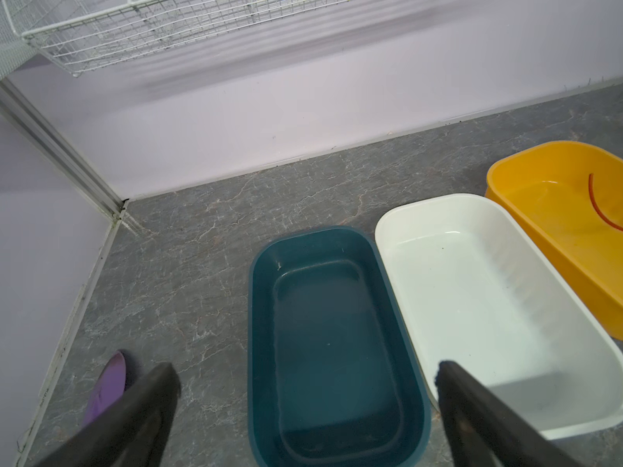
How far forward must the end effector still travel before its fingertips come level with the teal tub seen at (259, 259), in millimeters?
That'd be 239 millimeters.
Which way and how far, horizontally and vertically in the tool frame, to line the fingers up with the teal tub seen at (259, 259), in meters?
Move the gripper 0.053 meters left and 0.104 meters down.
